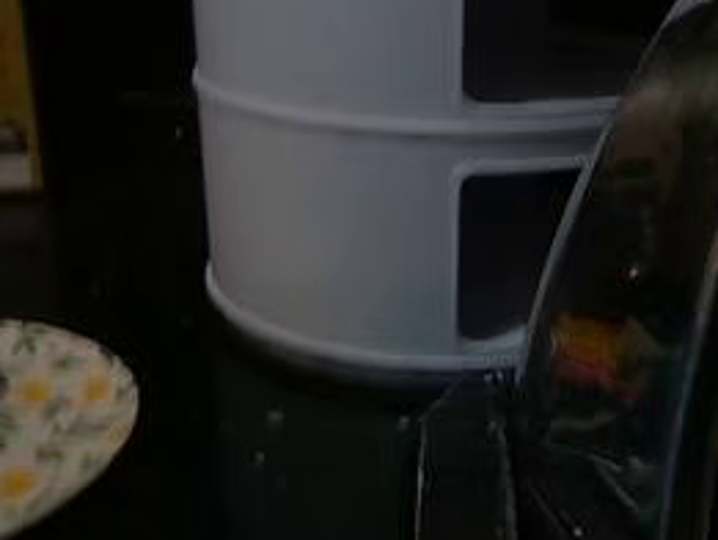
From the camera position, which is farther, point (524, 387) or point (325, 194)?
point (325, 194)

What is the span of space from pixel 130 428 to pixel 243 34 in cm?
15.7

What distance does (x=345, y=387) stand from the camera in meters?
0.46

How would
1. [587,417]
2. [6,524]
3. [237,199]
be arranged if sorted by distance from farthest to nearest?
[237,199] → [6,524] → [587,417]

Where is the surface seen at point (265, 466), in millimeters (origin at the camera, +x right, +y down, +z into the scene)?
(-33, 70, 411)

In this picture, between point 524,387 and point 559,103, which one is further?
point 559,103

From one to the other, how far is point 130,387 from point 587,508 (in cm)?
39.1

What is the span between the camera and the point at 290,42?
1.402 ft

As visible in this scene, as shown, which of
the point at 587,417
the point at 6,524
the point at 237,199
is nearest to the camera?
the point at 587,417

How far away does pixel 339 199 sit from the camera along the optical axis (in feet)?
1.42

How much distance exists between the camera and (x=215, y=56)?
466mm

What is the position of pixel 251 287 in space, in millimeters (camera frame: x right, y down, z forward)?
(-44, 7, 480)

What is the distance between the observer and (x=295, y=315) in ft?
1.52

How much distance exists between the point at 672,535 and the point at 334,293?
0.38 m

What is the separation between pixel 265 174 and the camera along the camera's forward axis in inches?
17.95

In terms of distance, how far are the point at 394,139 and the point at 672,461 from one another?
35.5 centimetres

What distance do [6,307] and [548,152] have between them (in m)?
0.29

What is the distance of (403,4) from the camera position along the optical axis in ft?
1.30

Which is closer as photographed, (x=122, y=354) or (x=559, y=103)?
(x=559, y=103)

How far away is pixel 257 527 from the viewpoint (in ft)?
1.24

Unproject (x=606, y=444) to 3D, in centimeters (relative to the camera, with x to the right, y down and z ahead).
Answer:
(1.5, 1.1, 6.9)

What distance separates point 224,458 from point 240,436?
16 millimetres

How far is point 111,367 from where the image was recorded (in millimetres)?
460
